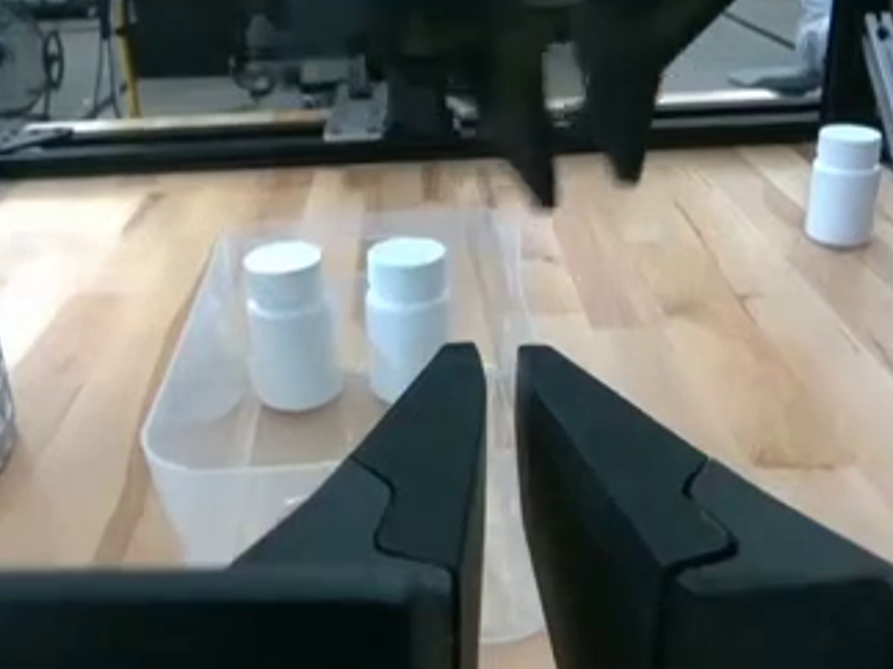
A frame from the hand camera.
hand lateral shift for the cap @ 405,261: Left by 1.7 centimetres
the cap @ 405,261 ahead of fingertips along the tool axis: 28.3 centimetres
